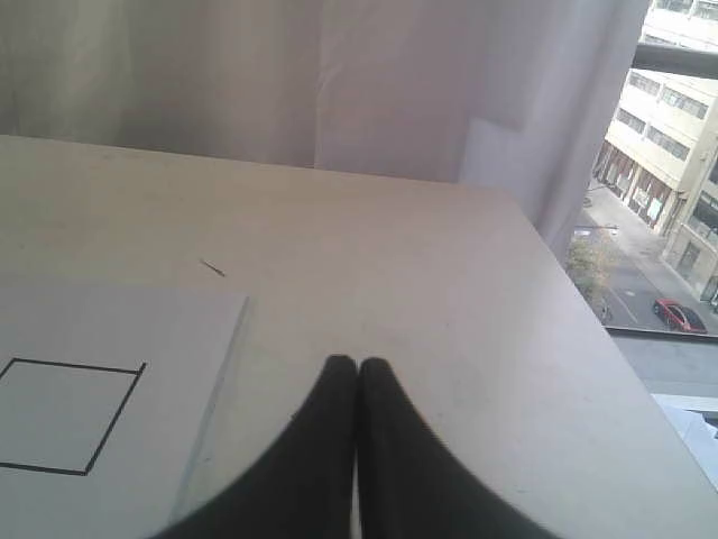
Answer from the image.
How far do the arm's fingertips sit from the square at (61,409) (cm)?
28.5
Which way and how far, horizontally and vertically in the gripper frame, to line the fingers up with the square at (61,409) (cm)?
left by 17.5; down by 13.6
